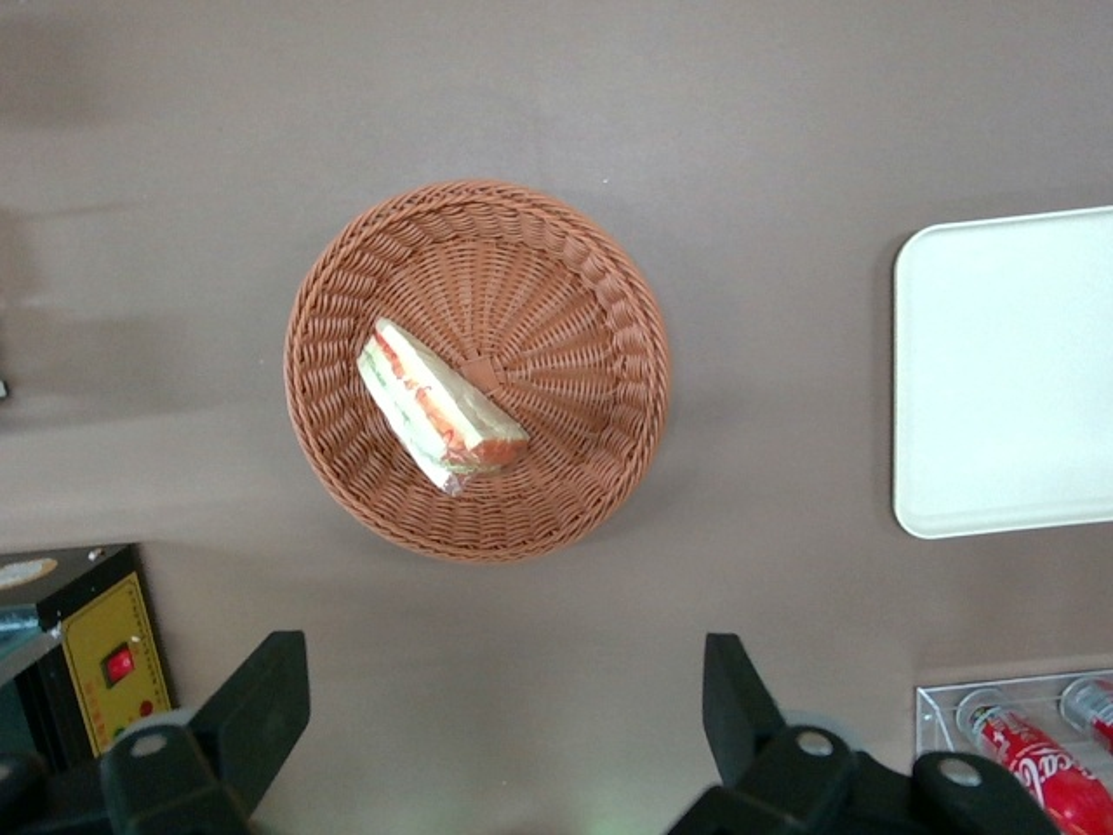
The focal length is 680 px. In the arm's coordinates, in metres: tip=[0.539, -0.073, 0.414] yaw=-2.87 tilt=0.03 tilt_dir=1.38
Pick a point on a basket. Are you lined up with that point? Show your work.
Basket: at (496, 273)
Going straight down, the gripper lands at: (549, 398)
Gap right in the image ≈ -0.041 m
Gap up in the image ≈ 0.101 m
Image right, in the arm's axes = (cos(yaw), sin(yaw)) = (cos(-2.87), sin(-2.87)) = (-0.963, -0.268)
Image up, in the arm's axes = (-sin(yaw), cos(yaw)) = (0.268, -0.963)
Move = gap right * image right + gap up * image up = -0.041 * (-0.963, -0.268) + 0.101 * (0.268, -0.963) = (0.067, -0.086) m
Target = tip + move = (0.539, -0.073) + (0.067, -0.086) = (0.606, -0.159) m
Distance to move = sqrt(0.067^2 + (-0.086)^2) = 0.109 m
Lined up (within 0.02 m)? 0.109 >= 0.02, so no
